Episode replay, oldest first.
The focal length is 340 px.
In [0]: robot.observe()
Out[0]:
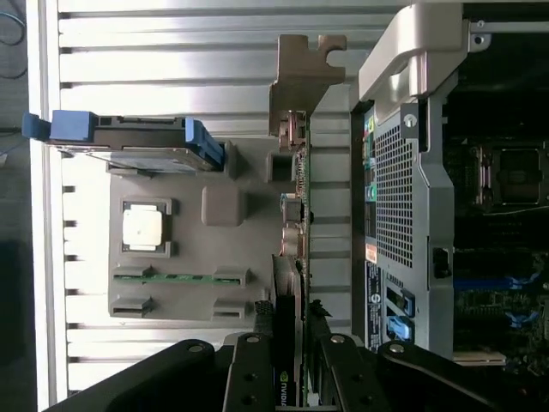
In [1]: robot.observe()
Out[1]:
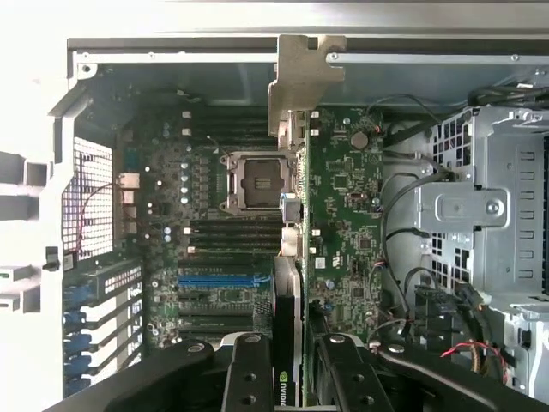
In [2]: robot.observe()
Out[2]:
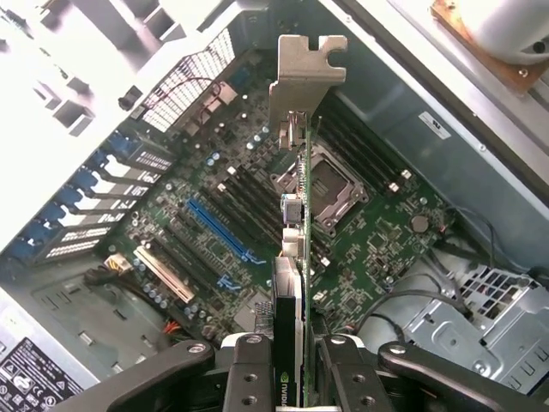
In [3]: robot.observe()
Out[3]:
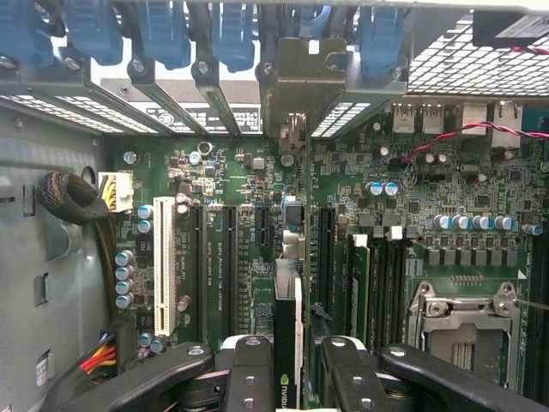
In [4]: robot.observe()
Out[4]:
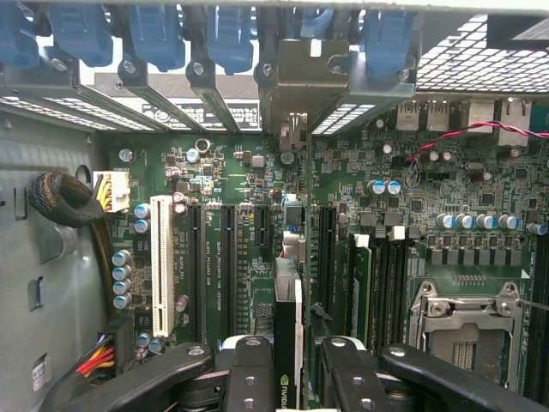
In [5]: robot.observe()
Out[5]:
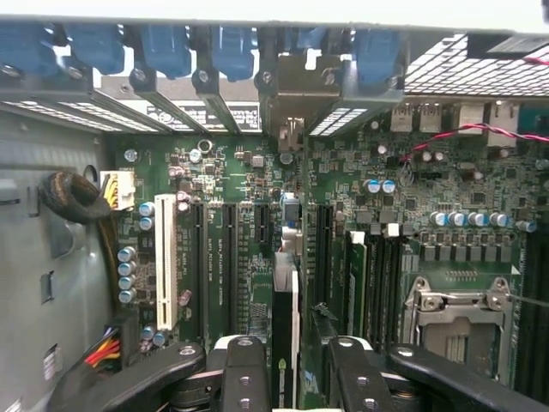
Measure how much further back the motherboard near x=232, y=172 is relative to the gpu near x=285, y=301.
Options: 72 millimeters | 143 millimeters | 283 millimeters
72 millimeters
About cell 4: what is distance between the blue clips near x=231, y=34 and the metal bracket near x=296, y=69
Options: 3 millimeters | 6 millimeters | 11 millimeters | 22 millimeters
22 millimeters
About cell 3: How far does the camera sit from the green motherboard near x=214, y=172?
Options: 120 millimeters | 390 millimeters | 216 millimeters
216 millimeters
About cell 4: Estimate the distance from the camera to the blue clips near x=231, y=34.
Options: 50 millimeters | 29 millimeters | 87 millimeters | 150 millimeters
87 millimeters
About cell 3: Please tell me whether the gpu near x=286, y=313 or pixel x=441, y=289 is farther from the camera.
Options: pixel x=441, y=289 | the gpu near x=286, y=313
pixel x=441, y=289
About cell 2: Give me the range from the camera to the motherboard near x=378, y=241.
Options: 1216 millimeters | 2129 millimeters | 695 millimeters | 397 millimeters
397 millimeters
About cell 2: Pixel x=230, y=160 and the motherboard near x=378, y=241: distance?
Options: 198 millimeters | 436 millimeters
198 millimeters
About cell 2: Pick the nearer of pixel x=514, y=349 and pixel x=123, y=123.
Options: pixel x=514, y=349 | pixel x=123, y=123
pixel x=123, y=123
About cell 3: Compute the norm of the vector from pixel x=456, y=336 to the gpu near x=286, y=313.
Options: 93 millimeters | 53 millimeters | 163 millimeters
163 millimeters
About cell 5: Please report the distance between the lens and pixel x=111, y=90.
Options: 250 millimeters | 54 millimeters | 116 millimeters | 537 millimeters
116 millimeters
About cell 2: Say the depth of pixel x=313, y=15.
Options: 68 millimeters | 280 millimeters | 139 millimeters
280 millimeters
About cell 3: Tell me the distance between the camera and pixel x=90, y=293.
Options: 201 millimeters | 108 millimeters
201 millimeters
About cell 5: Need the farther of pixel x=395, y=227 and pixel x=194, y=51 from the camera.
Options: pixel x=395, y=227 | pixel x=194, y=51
pixel x=395, y=227
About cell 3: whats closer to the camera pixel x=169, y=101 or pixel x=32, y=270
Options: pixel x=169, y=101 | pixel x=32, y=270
pixel x=169, y=101
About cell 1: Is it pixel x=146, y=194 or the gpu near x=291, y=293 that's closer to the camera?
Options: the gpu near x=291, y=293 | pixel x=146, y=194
the gpu near x=291, y=293
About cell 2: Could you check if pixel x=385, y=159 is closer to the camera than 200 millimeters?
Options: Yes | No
No
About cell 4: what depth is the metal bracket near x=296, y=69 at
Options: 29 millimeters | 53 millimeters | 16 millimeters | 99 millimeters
99 millimeters
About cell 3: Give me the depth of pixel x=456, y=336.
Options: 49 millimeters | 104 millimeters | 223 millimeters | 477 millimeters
223 millimeters
